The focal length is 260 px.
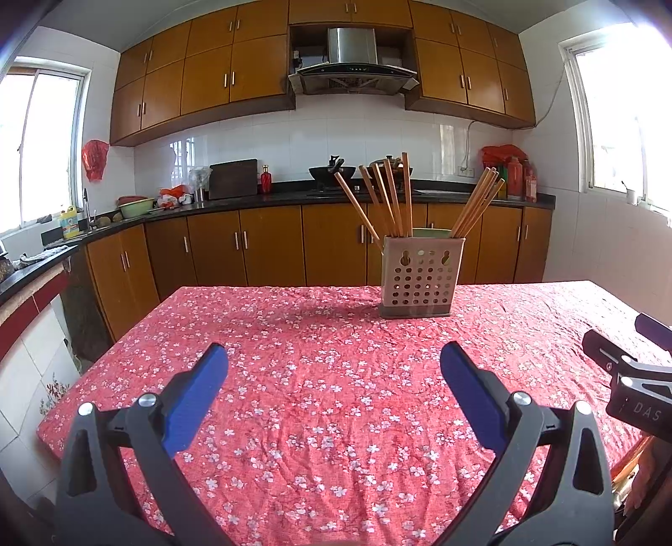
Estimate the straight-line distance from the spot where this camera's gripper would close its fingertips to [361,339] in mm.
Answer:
266

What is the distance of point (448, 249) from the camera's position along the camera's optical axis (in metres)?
0.391

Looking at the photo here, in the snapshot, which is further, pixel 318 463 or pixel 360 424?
pixel 360 424

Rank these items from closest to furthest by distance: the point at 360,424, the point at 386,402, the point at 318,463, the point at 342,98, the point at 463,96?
1. the point at 318,463
2. the point at 360,424
3. the point at 386,402
4. the point at 463,96
5. the point at 342,98

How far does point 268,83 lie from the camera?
4.468 feet

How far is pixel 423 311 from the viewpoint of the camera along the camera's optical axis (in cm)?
43.8

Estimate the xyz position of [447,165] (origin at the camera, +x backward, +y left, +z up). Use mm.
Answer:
(-1938, -974, 941)

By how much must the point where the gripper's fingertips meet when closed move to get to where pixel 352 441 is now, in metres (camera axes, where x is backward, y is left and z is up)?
(-0.085, -0.017, -0.130)

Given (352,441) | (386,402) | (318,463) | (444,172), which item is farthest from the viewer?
(444,172)

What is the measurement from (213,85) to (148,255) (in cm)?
133.3

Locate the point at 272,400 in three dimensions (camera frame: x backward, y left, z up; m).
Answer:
(-0.268, 0.072, -0.147)

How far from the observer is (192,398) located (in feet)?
0.241

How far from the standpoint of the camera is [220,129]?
1792 mm

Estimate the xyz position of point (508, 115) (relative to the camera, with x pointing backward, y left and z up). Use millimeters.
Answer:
(-1435, -1407, 1288)

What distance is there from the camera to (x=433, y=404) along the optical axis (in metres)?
0.252

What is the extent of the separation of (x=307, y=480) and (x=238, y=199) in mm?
1796

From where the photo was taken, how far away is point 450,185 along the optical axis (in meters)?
1.990

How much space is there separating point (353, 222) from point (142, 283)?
1.511 meters

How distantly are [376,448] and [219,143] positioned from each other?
2312 millimetres

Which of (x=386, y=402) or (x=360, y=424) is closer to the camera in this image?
(x=360, y=424)

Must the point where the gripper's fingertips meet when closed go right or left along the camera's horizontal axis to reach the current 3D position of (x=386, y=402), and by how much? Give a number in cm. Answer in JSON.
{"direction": "right", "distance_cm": 5.8}

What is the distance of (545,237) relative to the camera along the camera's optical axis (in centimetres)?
156.7

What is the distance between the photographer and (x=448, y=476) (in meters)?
0.163

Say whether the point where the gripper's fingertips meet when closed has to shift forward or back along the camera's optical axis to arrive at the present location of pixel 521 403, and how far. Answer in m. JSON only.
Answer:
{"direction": "back", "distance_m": 0.071}

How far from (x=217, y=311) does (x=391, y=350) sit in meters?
0.336

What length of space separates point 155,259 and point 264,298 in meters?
1.572
